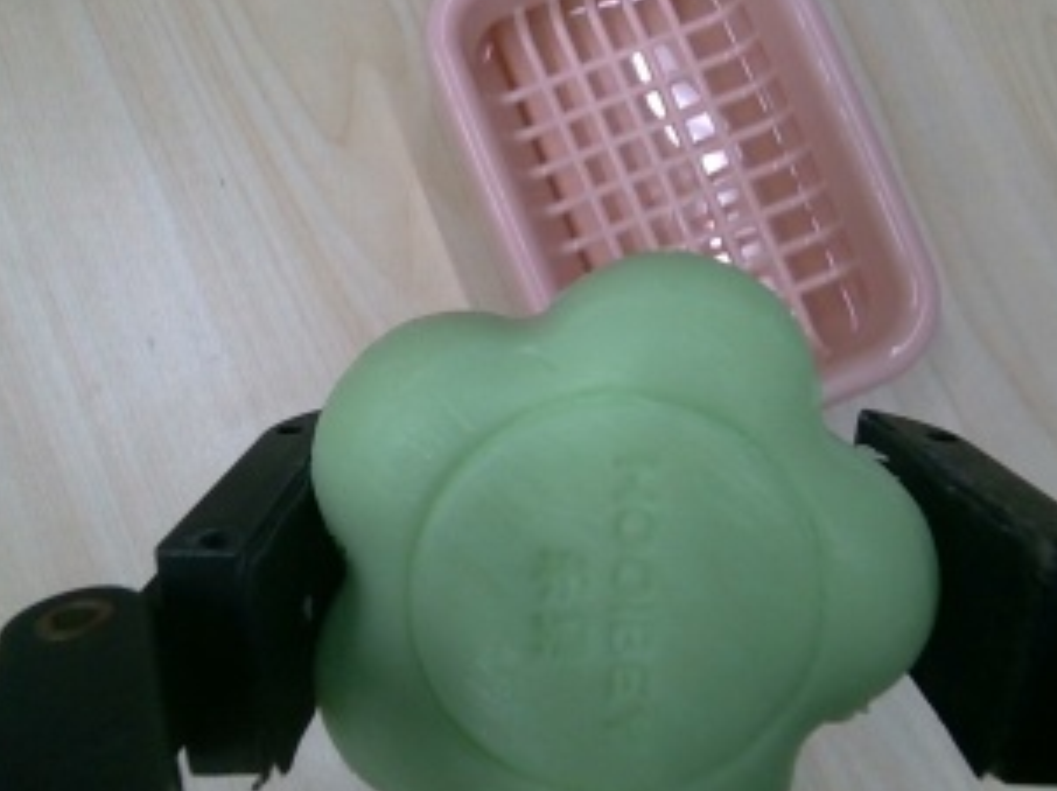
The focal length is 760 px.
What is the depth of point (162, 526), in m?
0.193
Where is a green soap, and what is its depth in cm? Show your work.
Pixel: (638, 596)
Edge pixels: (337, 537), (925, 537)
Size in pixels = 925 - 337 = 588 px
Actual size ≈ 5.5 cm
Depth = focal length · actual size / size in pixels = 760 · 5.5 / 588 = 7.1 cm
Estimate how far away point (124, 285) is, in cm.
19.8
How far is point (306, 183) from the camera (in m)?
0.199
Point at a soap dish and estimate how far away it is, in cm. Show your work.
Pixel: (656, 106)
Edge pixels: (506, 245), (859, 101)
Size in pixels = √((859 - 506)² + (245 - 101)²) = 381 px
Actual size ≈ 8.3 cm
Depth = focal length · actual size / size in pixels = 760 · 8.3 / 381 = 16.6 cm
